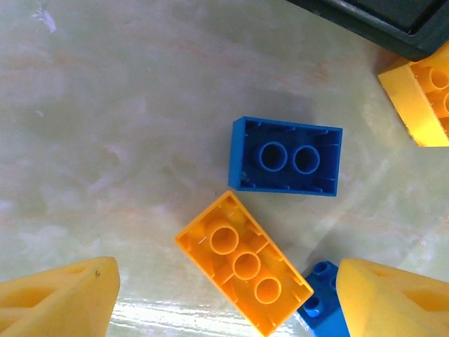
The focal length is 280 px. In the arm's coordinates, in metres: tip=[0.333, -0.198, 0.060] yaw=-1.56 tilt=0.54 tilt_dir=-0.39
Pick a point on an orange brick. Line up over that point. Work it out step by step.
Orange brick: pixel (242, 262)
Where the gripper would land: (215, 236)
Gap right in the image: about 0.014 m
Gap up in the image: about -0.013 m
Image right, in the arm's axes = (cos(yaw), sin(yaw)) = (cos(-1.56), sin(-1.56)) = (0.011, -1.000)
Image up, in the arm's axes = (-sin(yaw), cos(yaw)) = (1.000, 0.011)
Move = gap right * image right + gap up * image up = 0.014 * (0.011, -1.000) + (-0.013) * (1.000, 0.011) = (-0.013, -0.014) m
Target = tip + move = (0.333, -0.198) + (-0.013, -0.014) = (0.320, -0.212) m
Length of the move = sqrt((-0.013)^2 + (-0.014)^2) = 0.019 m
Lined up already (within 0.02 m)? 0.019 < 0.02, so yes
